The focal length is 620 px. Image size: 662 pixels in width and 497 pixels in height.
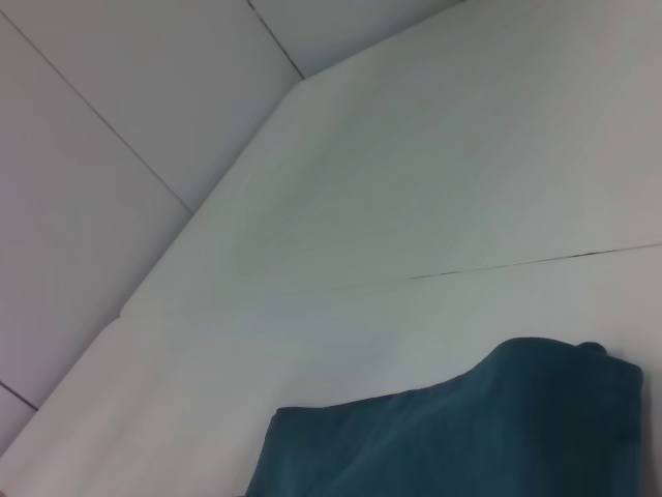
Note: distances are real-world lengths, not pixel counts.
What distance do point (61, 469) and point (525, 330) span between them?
1.717ft

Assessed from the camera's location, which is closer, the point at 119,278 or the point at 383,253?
the point at 383,253

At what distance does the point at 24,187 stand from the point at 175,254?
220 mm

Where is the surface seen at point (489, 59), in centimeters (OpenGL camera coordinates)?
(18.1, 22.7, -74.7)

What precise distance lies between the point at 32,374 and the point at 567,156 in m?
0.728

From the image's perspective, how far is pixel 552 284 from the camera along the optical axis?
42.0cm

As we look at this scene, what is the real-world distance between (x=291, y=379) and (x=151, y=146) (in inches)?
23.74

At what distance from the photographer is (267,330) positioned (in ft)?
2.002

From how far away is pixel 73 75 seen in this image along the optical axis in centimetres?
91.5

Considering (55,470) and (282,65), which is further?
(282,65)

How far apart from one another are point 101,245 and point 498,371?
2.439 feet

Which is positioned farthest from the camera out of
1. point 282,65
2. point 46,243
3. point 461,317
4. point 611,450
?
point 282,65

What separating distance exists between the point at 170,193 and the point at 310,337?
1.815 ft

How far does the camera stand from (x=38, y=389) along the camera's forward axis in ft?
2.810

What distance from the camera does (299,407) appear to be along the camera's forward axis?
0.491 metres

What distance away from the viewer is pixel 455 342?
1.431 ft

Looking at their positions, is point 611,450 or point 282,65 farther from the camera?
point 282,65

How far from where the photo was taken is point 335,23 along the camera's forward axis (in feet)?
3.569

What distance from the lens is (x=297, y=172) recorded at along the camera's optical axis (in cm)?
87.9

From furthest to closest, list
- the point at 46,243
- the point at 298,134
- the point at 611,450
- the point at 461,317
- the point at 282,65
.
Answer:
1. the point at 282,65
2. the point at 298,134
3. the point at 46,243
4. the point at 461,317
5. the point at 611,450

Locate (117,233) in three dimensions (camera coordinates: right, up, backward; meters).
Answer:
(-0.331, 0.027, -0.950)

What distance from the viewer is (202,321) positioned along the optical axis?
0.719 m

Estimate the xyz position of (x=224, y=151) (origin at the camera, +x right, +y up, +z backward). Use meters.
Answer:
(-0.196, 0.175, -1.103)
